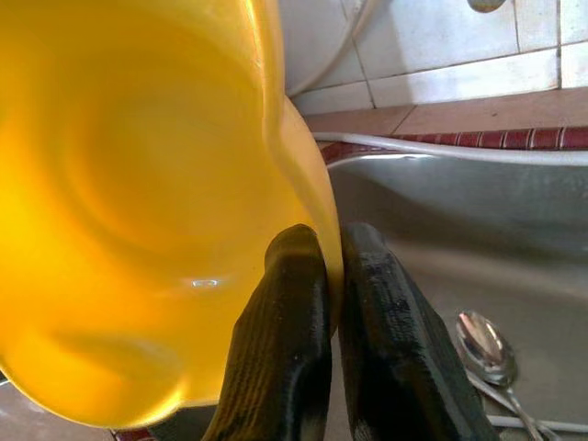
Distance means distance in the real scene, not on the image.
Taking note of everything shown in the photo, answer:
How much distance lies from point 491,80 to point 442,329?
358mm

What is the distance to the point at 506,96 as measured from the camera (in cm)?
34.5

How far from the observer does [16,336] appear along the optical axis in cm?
12.1

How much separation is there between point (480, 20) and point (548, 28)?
2.05 inches

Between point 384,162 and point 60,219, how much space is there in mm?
307

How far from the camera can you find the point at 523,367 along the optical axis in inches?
12.13

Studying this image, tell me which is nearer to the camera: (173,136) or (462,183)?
(173,136)

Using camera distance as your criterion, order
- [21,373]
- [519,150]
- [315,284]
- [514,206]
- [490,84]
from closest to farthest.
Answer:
[315,284] < [21,373] < [519,150] < [514,206] < [490,84]

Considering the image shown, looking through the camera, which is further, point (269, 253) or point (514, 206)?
point (514, 206)

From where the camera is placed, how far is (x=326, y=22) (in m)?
0.412

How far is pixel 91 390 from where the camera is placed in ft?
0.385

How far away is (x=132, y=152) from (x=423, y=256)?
365 millimetres

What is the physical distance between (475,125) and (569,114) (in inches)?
2.69

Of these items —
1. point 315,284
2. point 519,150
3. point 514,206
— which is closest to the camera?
point 315,284

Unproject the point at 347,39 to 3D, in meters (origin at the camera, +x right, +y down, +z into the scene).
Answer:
(0.059, -0.195, 0.405)

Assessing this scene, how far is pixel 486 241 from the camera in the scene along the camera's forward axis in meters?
0.363

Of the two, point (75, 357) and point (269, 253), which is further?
point (75, 357)

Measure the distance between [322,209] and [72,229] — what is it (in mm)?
106

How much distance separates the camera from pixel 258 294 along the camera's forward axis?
6.7 centimetres

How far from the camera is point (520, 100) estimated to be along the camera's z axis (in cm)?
32.9

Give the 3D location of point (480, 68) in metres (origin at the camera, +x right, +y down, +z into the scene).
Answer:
(0.176, -0.138, 0.345)

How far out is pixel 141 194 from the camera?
13.2cm

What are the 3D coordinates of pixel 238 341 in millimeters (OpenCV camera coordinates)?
(-9, 21, 61)
